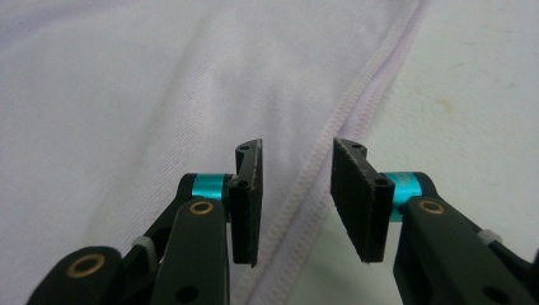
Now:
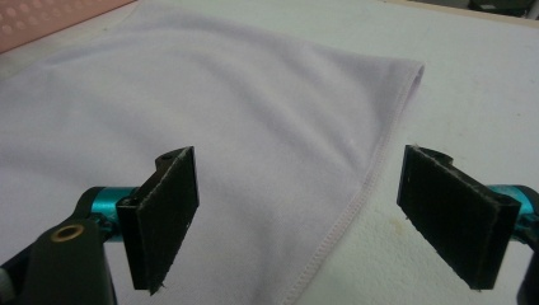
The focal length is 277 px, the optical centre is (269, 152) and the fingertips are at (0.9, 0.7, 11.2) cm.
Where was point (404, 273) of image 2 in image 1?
[462, 148]
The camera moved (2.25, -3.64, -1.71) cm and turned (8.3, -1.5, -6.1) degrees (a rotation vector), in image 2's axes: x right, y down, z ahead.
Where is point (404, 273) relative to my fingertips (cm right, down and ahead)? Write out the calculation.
Same point in image 1: (462, 148)
Lens distortion: small
With the camera's turn undone = (462, 148) rotated by (-8.3, 1.5, 6.1) degrees = (473, 210)
Parallax in x = 473 − 404 = 69 px
Pixels from centre = 473 − 269 = 204 px
Depth = (focal length × move right − pixels from centre × move ahead) / parallax = (277 × 2.25 − 204 × (-1.71)) / 69 = (623.25 − (-348.84)) / 69 = 972.09 / 69 = 14.1 cm
Right of the camera ≈ 7.0 cm
Down from the camera ≈ 6.3 cm
From the fingertips = (right, down, depth) − fingertips = (7.0, 6.3, 14.1) − (0.9, 0.7, 11.2) = (6.1, 5.6, 2.9) cm
Is that point where the fingertips would close? no
